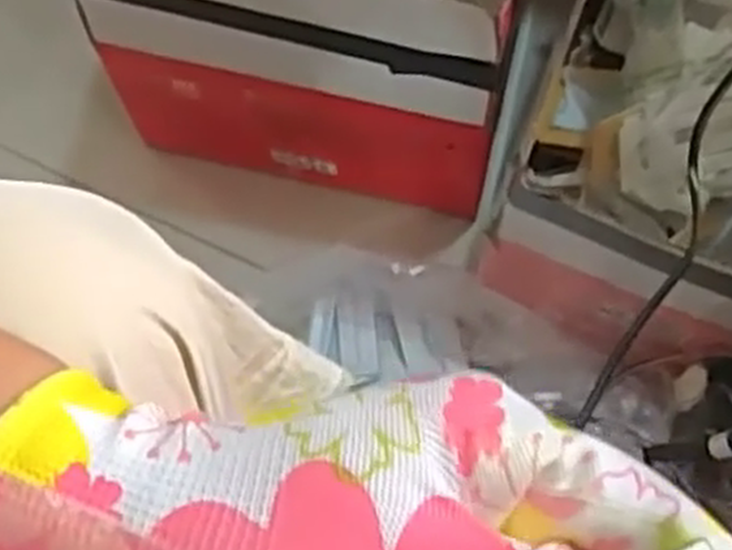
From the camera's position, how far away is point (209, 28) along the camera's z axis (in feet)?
2.003

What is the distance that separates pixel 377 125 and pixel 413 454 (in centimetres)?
49.7

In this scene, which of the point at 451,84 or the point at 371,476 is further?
the point at 451,84

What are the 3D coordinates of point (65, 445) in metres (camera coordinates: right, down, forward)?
(-0.059, 0.034, 0.205)

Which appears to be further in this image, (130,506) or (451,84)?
(451,84)

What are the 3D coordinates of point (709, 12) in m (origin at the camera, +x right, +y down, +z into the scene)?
(0.215, -0.163, 0.633)

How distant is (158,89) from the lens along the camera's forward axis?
700 mm

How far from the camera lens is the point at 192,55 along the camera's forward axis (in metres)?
0.641

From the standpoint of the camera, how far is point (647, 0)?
22.33 inches

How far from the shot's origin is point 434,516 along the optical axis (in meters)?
0.188

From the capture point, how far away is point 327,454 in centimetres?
19.1

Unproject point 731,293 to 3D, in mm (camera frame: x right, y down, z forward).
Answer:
(189, 10, 520)

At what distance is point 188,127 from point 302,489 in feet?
1.980

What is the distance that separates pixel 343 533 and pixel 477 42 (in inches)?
16.23

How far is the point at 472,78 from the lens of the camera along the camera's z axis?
0.586 meters

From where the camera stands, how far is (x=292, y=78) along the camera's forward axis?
0.634m

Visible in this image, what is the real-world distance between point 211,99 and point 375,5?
0.602 ft

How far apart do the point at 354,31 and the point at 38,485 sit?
16.43 inches

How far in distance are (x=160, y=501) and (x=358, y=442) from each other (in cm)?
3.9

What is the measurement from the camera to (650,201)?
61.4 cm
